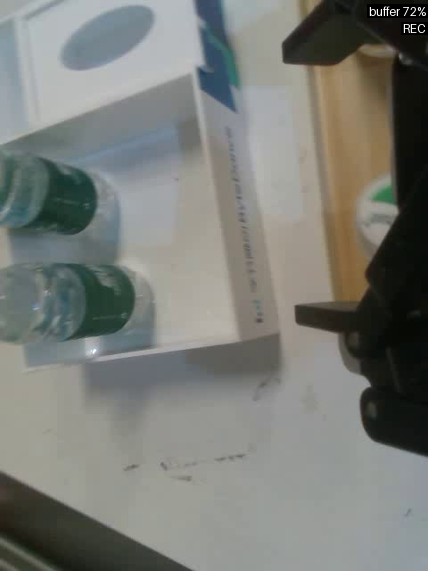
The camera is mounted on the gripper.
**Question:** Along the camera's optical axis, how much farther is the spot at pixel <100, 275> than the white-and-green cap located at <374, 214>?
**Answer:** ~20.7 cm

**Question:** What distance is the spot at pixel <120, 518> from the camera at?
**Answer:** ~50.0 cm

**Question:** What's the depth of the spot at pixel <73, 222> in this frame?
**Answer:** ~45.4 cm

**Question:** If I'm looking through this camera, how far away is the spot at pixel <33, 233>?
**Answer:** ~47.3 cm

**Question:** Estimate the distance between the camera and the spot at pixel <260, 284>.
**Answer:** ~41.2 cm

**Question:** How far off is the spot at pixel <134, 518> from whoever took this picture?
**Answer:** ~49.3 cm

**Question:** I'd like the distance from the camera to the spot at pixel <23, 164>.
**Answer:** ~40.4 cm

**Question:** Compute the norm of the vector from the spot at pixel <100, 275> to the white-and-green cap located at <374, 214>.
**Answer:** ~25.9 cm

